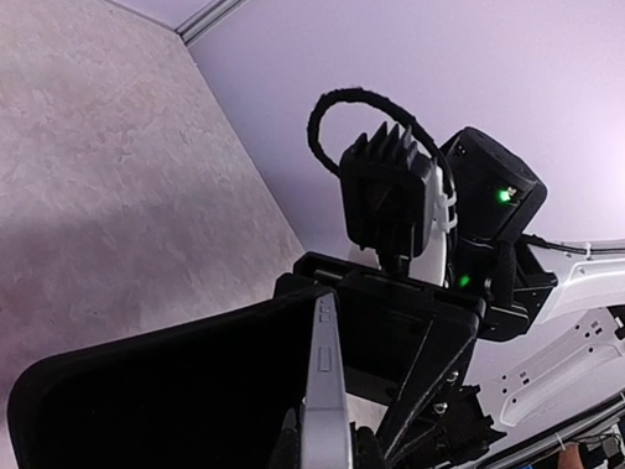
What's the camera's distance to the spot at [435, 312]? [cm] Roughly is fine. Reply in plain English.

It's 19 centimeters away.

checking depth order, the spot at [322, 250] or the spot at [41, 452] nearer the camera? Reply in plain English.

The spot at [41, 452] is the nearer one.

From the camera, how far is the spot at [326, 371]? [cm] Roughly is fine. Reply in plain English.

Depth: 9 centimeters.

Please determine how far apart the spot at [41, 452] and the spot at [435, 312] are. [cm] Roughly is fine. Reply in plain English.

approx 16 centimeters

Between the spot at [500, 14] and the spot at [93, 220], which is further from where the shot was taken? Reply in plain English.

the spot at [500, 14]

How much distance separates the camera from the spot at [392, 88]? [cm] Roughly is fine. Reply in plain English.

68 centimeters or so.

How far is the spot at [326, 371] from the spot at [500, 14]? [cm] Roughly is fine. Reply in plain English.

Looks like 72 centimeters.

